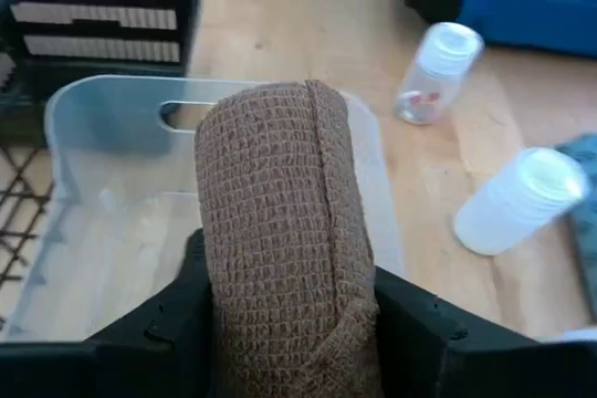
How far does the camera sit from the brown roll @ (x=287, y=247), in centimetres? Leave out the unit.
7.5

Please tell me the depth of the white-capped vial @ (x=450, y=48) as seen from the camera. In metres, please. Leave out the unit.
0.219

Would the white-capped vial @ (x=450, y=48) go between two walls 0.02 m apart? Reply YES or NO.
NO

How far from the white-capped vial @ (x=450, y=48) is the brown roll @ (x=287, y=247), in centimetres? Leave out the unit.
21.3

